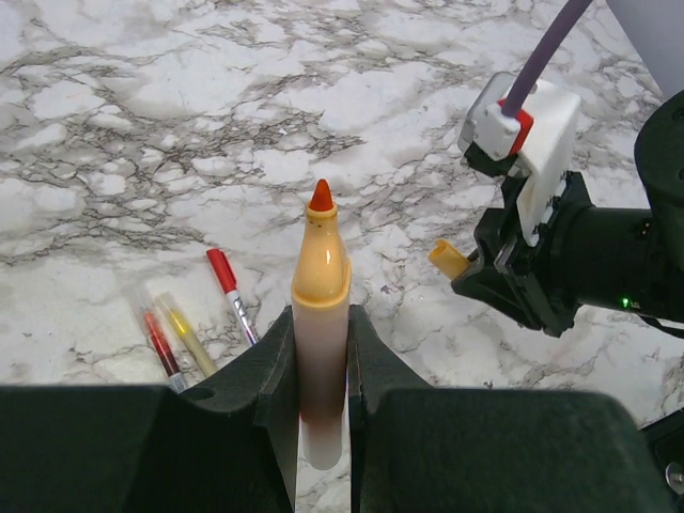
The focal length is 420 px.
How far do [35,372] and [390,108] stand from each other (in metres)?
0.43

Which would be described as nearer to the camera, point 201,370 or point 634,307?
point 634,307

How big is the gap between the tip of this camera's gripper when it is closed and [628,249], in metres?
0.16

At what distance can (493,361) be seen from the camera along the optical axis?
0.41m

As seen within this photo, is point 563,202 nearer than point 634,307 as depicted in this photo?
No

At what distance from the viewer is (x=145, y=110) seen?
15.97 inches

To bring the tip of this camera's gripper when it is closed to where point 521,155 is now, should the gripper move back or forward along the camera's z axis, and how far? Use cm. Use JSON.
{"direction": "forward", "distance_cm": 4.3}

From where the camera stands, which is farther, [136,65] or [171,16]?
[171,16]

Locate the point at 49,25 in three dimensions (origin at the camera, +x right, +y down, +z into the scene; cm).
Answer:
(-29.2, -23.3, 40.9)

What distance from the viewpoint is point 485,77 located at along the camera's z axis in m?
0.56

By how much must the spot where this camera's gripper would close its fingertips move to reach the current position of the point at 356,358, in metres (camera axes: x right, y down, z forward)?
(0.009, 0.003, -0.054)

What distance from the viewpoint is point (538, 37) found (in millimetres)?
634

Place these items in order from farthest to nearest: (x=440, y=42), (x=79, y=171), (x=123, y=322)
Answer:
(x=440, y=42) > (x=79, y=171) > (x=123, y=322)

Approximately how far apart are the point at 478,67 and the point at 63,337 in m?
0.57

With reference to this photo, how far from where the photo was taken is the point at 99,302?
334mm

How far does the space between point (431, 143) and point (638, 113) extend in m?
0.39

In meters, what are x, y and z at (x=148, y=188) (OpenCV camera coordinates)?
(-0.179, -0.066, 0.378)

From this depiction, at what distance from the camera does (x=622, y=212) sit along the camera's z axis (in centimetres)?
22.1

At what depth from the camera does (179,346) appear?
0.34 m

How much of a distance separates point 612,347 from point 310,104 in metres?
0.43

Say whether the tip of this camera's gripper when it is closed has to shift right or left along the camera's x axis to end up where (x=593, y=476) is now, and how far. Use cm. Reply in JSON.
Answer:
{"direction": "right", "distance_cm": 2.5}

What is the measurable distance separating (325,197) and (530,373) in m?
0.40

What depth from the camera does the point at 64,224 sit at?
34.7 cm

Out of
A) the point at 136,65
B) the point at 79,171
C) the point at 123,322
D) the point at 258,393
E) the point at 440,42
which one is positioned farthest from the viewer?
the point at 440,42

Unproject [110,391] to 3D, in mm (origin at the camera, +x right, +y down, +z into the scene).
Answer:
(-19, 11, 34)

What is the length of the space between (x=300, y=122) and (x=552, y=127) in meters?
0.31

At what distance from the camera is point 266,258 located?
0.39m
